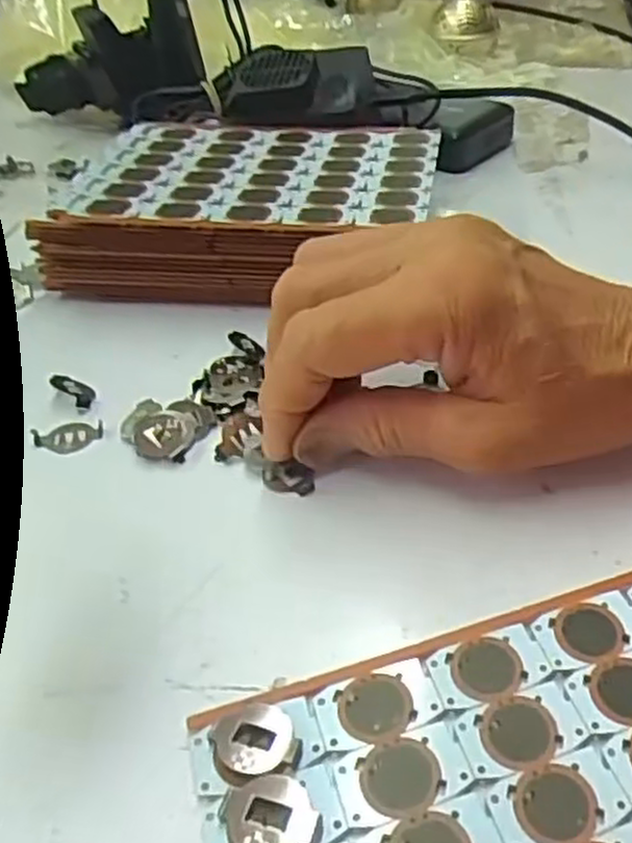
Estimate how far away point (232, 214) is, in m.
0.353
